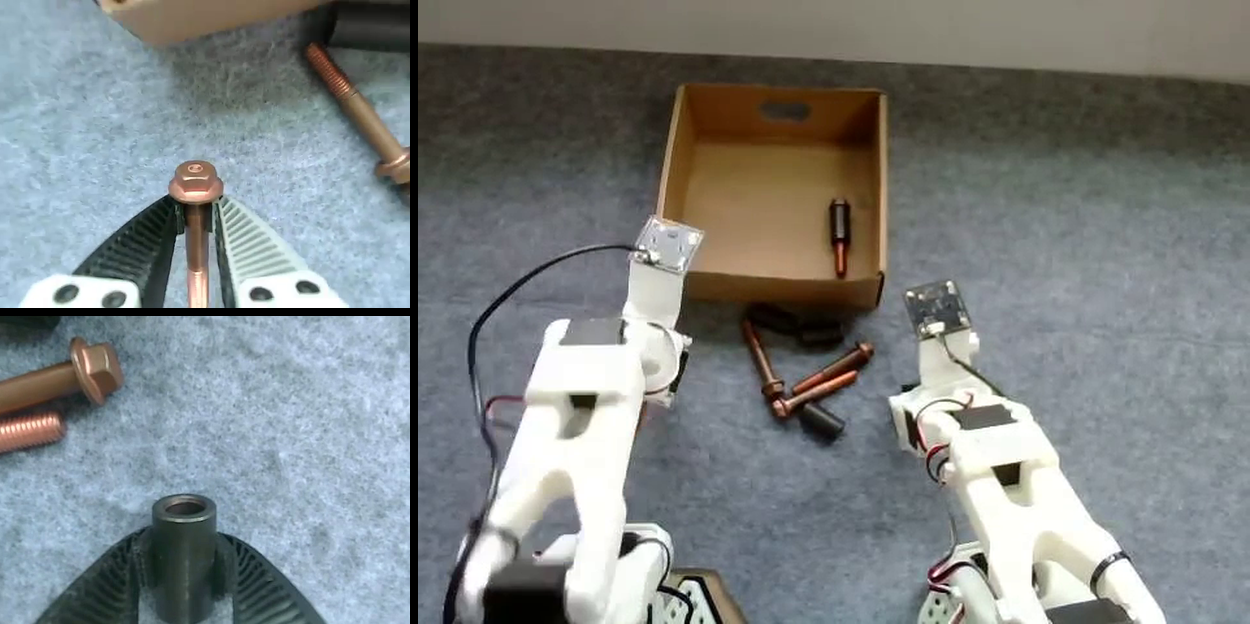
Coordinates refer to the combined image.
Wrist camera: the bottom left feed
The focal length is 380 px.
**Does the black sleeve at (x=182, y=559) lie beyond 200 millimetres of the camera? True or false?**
False.

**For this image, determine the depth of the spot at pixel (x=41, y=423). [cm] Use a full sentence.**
The camera is separated from the spot at pixel (x=41, y=423) by 12.4 centimetres.

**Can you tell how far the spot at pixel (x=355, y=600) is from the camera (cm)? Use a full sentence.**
The estimated depth of the spot at pixel (x=355, y=600) from the camera is 13.4 centimetres.

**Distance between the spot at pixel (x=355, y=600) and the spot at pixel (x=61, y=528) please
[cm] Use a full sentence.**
Measured point to point, the spot at pixel (x=355, y=600) and the spot at pixel (x=61, y=528) are 10.3 centimetres apart.

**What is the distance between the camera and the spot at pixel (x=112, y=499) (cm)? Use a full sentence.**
Looking through the camera, the spot at pixel (x=112, y=499) is about 13.3 centimetres away.

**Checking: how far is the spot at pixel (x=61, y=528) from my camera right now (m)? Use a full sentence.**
The depth of the spot at pixel (x=61, y=528) is 0.133 metres.

